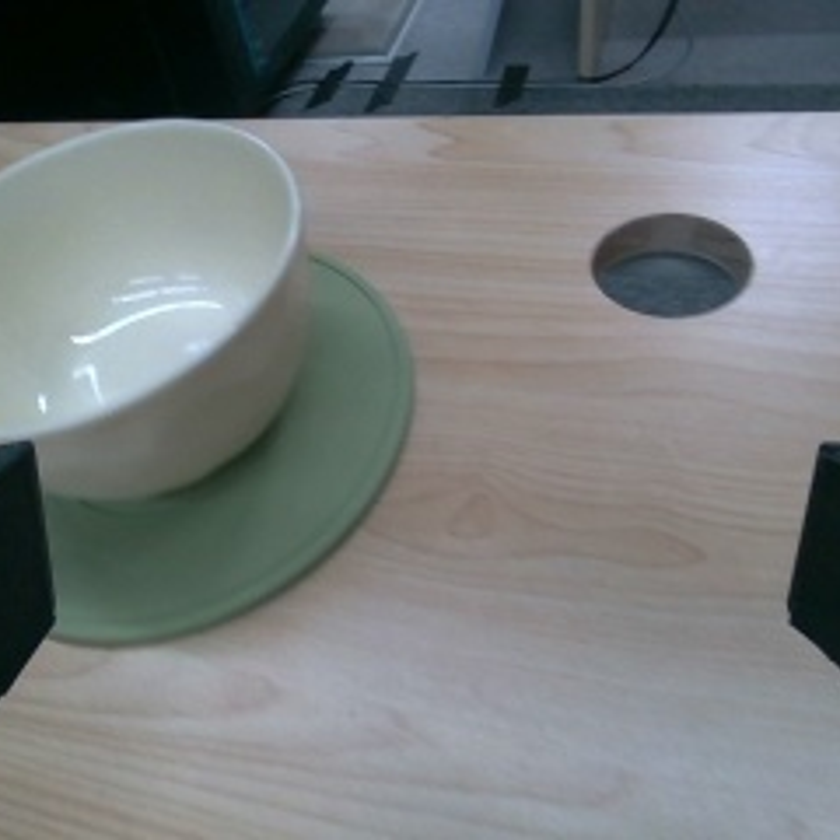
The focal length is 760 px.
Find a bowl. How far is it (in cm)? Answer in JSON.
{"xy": [85, 323], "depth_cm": 26.9}
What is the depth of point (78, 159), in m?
0.24
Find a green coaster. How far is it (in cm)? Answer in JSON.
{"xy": [169, 561], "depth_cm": 21.5}
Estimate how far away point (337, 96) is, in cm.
155.6
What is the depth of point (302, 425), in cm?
23.4
